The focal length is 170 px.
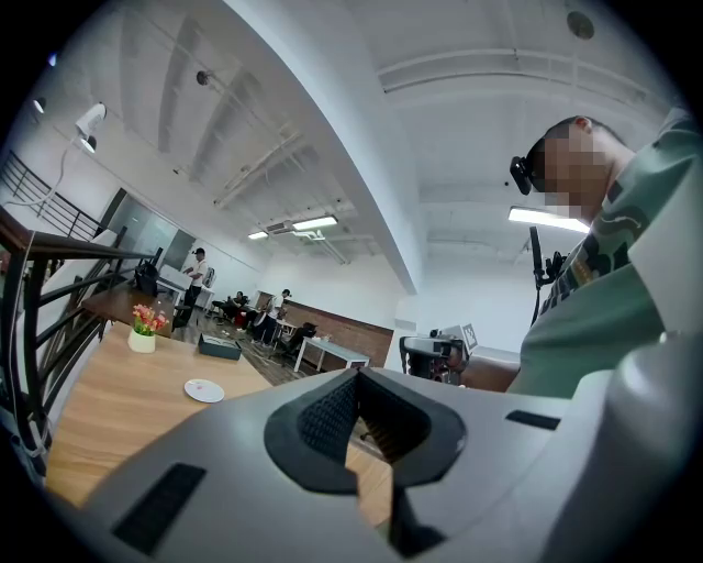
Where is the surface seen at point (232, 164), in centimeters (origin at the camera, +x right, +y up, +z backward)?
(-275.4, 270.6, -270.3)

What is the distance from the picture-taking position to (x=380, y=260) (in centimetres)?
391.1

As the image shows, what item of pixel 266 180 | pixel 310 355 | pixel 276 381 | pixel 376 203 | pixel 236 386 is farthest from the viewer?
pixel 310 355

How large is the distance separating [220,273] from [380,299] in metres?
5.39

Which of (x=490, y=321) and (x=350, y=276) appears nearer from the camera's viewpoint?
(x=490, y=321)

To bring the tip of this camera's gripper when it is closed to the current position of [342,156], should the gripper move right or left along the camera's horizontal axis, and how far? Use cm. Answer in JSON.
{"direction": "left", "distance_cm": 9.3}

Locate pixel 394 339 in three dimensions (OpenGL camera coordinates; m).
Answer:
(0.746, -1.024, -2.982)

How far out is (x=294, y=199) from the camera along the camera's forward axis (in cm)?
338.4

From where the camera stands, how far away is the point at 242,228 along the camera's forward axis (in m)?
5.12

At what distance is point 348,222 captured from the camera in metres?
3.44

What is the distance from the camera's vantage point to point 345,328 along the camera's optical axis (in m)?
3.76

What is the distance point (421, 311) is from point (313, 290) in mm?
2919

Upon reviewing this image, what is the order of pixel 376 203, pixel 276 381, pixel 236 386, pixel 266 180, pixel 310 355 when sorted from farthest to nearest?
1. pixel 310 355
2. pixel 266 180
3. pixel 276 381
4. pixel 376 203
5. pixel 236 386

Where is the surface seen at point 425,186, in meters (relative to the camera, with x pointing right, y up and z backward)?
(1.108, 1.554, -2.263)

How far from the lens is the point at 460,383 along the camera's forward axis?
0.29 meters

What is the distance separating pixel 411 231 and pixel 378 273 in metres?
1.73

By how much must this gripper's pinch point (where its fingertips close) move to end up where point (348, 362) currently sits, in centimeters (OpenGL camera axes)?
(-11.6, -124.3, -250.4)

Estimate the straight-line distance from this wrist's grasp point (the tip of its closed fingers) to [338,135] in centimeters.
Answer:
116.3

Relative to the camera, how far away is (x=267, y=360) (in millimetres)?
3042

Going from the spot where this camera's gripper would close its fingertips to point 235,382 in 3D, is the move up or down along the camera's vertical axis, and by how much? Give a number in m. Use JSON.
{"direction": "down", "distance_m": 0.414}

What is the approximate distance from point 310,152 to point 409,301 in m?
3.10

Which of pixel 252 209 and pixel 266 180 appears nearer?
pixel 266 180

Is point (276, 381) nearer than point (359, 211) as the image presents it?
No

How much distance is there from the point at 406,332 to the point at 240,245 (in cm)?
605.8

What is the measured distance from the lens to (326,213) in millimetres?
3482

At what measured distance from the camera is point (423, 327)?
2.87m

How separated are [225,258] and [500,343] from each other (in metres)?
7.66
